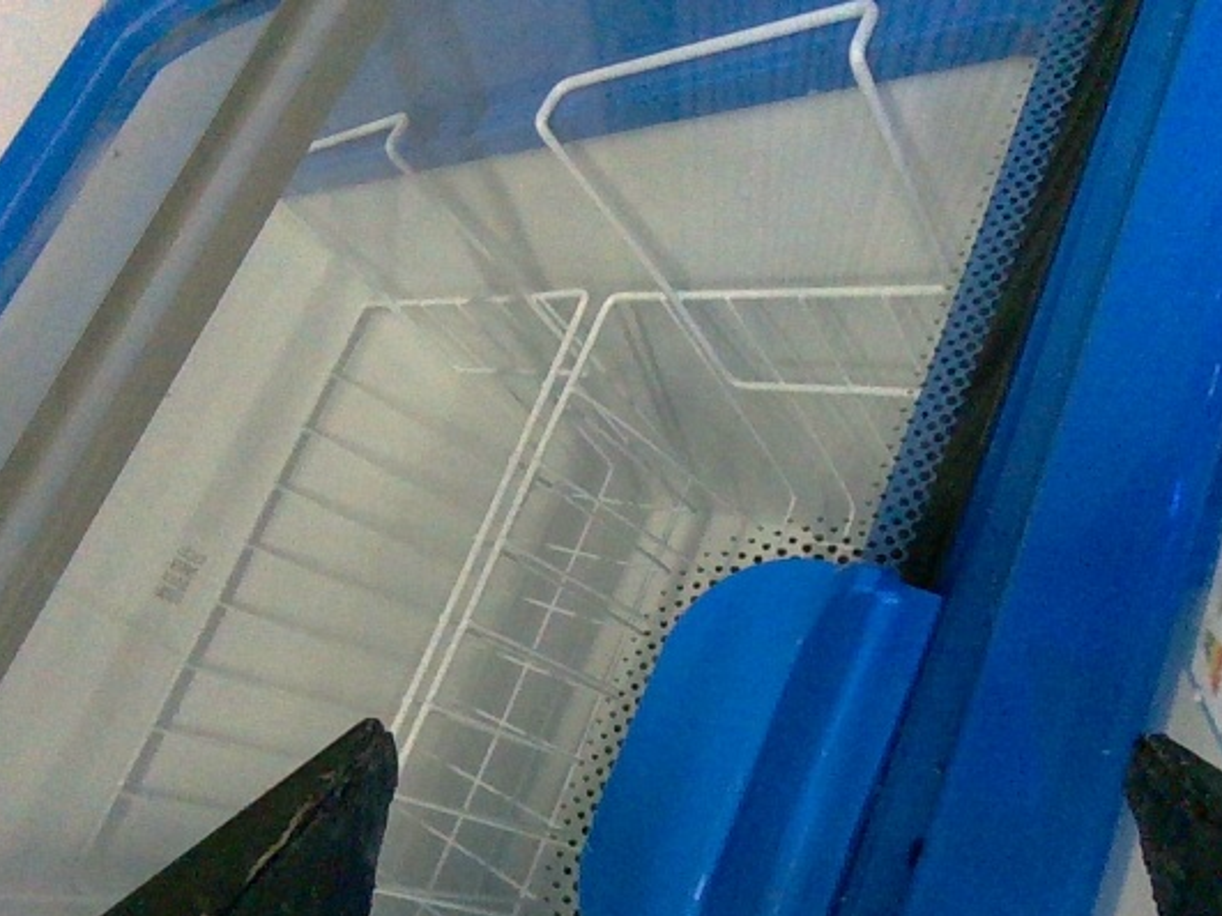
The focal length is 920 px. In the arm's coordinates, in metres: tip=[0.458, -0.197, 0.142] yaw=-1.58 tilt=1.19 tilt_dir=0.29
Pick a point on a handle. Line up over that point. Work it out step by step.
Handle: pixel (749, 806)
Spot straight below the gripper: (903, 842)
Error right in the image ≈ -0.017 m
Error up in the image ≈ 0.004 m
Image right, in the arm's axes = (cos(yaw), sin(yaw)) = (cos(-1.58), sin(-1.58)) = (-0.009, -1.000)
Image up, in the arm's axes = (-sin(yaw), cos(yaw)) = (1.000, -0.009)
Move = error right · image right + error up · image up = -0.017 · (-0.009, -1.000) + 0.004 · (1.000, -0.009) = (0.004, 0.017) m
Target = tip + move = (0.458, -0.197) + (0.004, 0.017) = (0.462, -0.180) m
Length of the move = √(0.004² + 0.017²) = 0.017 m
Lined up to begin with (within 0.02 m)? 0.017 < 0.02, so yes
